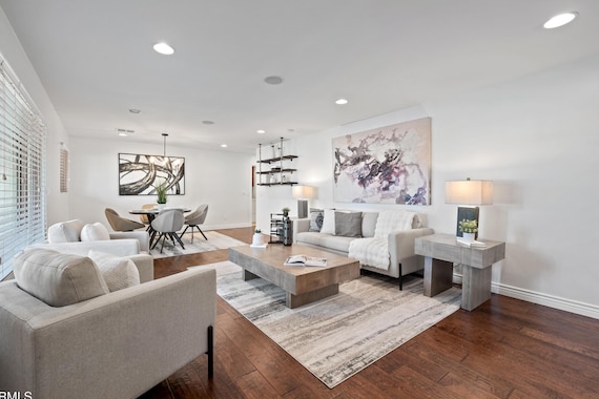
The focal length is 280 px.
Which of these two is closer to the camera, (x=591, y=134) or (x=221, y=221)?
(x=591, y=134)

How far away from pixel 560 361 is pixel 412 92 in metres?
2.85

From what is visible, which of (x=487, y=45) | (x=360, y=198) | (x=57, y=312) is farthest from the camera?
(x=360, y=198)

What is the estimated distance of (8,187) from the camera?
2064 millimetres

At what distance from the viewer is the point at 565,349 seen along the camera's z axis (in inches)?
83.9

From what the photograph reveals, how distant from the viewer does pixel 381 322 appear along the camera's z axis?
2453 mm

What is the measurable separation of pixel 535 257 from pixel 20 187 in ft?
16.2

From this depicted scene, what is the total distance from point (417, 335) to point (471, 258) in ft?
3.10

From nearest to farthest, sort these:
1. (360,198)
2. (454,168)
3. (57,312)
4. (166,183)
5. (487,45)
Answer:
(57,312)
(487,45)
(454,168)
(360,198)
(166,183)

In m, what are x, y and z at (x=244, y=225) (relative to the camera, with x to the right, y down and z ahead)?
(-1.71, 0.78, 8.55)

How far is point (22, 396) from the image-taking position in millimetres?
1053

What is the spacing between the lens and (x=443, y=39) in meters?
2.23

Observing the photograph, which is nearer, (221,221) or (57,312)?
(57,312)

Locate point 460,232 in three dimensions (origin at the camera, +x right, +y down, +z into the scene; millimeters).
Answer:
(1723, 349, 3035)

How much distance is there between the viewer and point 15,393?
1.10 metres

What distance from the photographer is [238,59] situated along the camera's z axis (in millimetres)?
2522

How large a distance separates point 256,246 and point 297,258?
77 cm

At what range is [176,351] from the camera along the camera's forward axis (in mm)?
1506

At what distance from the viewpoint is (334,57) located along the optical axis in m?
2.49

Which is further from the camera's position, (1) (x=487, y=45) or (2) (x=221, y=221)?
(2) (x=221, y=221)

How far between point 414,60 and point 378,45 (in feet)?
1.61

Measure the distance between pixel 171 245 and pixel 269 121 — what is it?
3282 mm

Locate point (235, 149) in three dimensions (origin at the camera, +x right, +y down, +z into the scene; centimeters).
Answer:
(-182, -144, 786)
